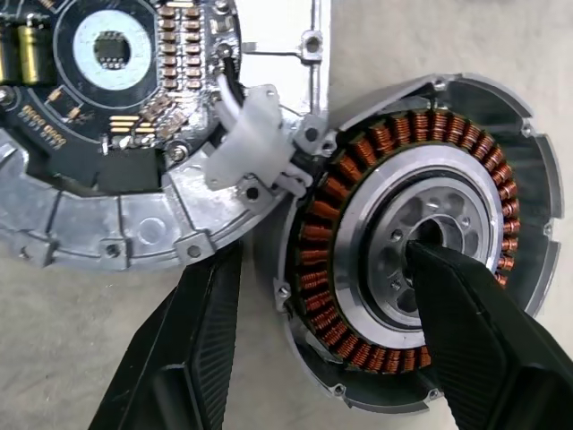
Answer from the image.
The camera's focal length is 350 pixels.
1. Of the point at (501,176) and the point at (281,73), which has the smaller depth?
point at (281,73)
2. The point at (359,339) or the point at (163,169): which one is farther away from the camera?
point at (359,339)
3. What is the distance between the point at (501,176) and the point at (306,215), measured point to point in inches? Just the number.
2.6
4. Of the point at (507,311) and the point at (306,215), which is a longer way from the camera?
point at (306,215)
